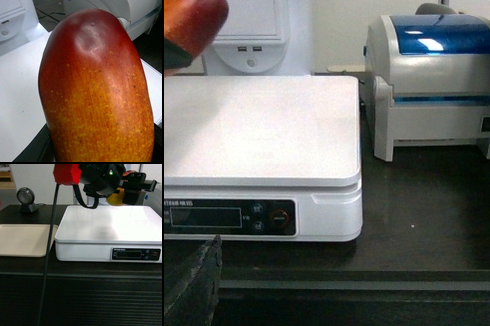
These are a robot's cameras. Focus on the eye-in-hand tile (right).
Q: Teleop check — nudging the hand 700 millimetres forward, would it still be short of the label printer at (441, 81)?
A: No
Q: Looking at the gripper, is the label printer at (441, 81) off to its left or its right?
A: right
